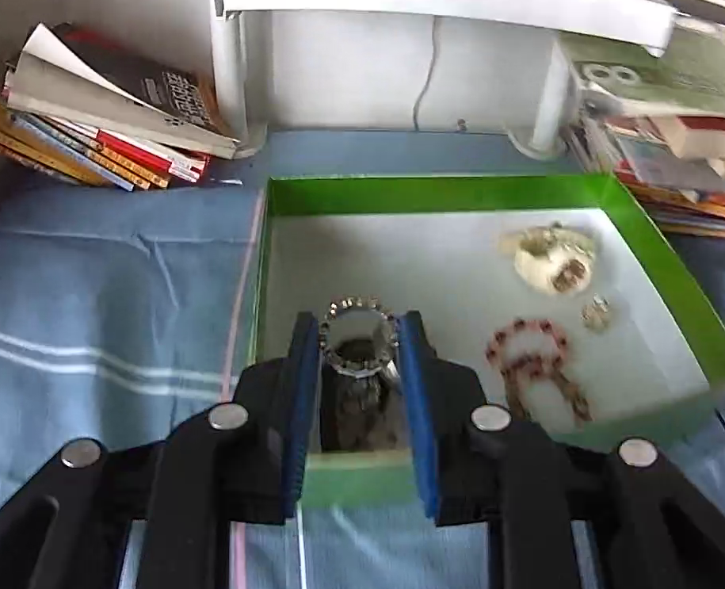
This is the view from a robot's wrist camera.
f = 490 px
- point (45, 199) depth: 15.7 inches
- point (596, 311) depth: 13.4 inches
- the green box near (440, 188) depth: 13.4 inches
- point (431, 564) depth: 9.0 inches
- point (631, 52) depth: 12.0 inches
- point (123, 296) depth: 13.1 inches
